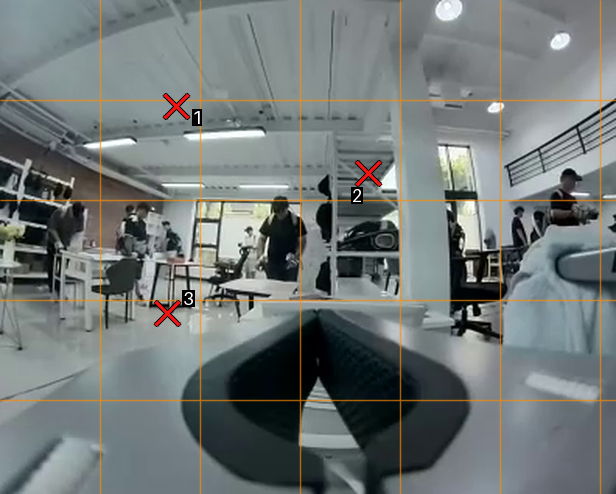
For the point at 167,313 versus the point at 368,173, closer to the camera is the point at 368,173.
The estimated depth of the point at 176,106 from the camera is 2.78 m.
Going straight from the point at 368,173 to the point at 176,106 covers 2.88 m.
